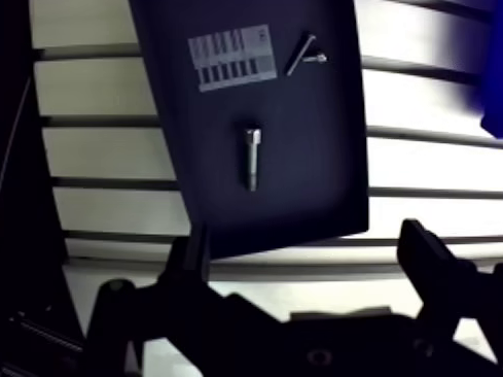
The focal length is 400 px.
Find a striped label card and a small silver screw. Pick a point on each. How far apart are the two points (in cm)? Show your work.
Striped label card: at (232, 58), depth ≈ 24.0 cm
Small silver screw: at (316, 59), depth ≈ 23.5 cm
Gap across the image ≈ 5.2 cm
Depth gap = 24.0 - 23.5 = 0.5 cm
Distance = √(gap across the image² + depth gap²) = √(5.2² + 0.5²) = 5.2 cm
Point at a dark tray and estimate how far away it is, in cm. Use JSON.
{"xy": [317, 165], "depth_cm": 27.9}
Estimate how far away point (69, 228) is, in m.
0.307
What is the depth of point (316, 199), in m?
0.293
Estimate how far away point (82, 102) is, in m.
0.256
